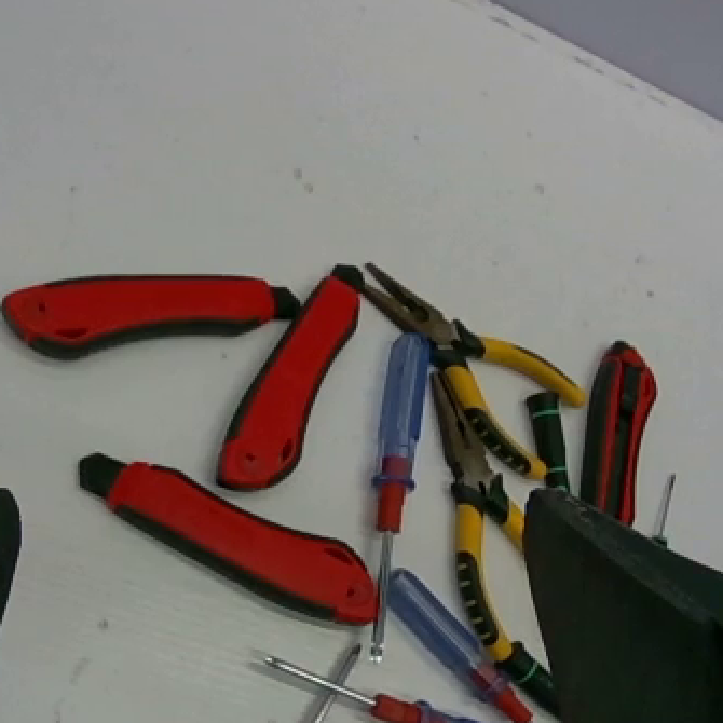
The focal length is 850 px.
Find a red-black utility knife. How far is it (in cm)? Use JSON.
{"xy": [67, 316], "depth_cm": 40.8}
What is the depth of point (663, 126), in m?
0.660
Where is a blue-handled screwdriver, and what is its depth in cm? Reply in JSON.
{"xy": [408, 363], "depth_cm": 47.8}
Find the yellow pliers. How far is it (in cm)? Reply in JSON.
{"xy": [413, 314], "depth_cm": 50.6}
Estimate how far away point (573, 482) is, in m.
0.507
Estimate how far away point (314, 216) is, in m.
0.507
